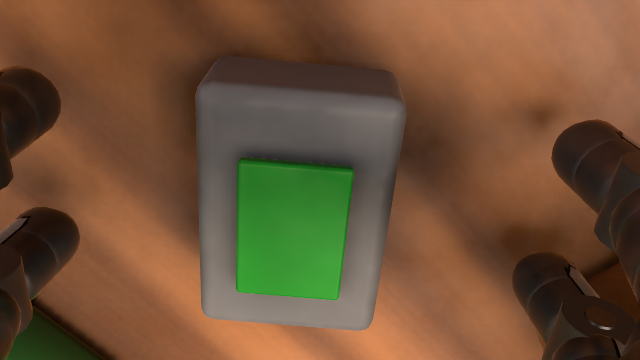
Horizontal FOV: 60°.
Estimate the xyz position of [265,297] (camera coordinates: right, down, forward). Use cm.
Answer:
(-1.4, 3.0, 14.1)

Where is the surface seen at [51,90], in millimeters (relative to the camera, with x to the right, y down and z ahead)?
(-59, -20, 122)

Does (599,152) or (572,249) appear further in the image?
(572,249)

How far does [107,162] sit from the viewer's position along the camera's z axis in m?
0.153

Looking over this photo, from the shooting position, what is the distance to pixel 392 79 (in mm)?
129

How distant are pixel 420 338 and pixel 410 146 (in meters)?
0.069

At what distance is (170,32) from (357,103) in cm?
5.2

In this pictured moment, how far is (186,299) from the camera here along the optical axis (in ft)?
0.576

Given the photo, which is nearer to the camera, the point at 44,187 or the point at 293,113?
the point at 293,113

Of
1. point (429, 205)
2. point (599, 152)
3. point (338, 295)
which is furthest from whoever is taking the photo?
point (429, 205)

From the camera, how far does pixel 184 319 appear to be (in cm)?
18.0

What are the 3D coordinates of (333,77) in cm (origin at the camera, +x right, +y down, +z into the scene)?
(0.3, -2.3, 12.6)

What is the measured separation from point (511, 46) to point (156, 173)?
0.325 ft

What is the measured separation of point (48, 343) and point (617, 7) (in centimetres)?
18.1

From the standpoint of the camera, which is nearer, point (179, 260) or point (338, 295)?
point (338, 295)

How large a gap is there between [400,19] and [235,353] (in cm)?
12.0

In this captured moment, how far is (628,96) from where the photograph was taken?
5.51 inches

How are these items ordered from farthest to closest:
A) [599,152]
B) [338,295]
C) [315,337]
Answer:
1. [315,337]
2. [338,295]
3. [599,152]

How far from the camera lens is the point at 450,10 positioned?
0.131 meters

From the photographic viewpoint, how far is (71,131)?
14.9 cm

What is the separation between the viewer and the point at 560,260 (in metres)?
0.140

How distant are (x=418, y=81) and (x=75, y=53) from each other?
0.086 metres

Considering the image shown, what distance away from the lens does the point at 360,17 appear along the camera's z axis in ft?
0.435
